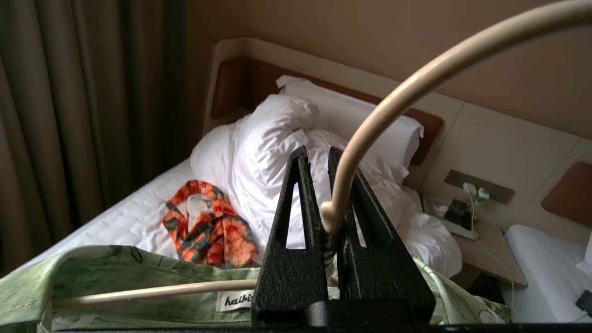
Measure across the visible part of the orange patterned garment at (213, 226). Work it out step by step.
Physical size ≈ 22.5 cm
Opposite edges: (175, 246), (238, 215)
Apparent size = √((238 - 175)² + (246 - 215)²) = 70 px
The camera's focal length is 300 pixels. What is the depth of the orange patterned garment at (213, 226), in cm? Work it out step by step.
Depth = focal length × physical size / apparent size = 300 × 22.5 / 70 = 96.4 cm
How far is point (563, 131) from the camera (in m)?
1.431
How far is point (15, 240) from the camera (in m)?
1.308
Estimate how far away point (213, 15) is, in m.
1.722
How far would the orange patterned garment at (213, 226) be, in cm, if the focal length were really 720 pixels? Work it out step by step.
Depth = focal length × physical size / apparent size = 720 × 22.5 / 70 = 231.4 cm
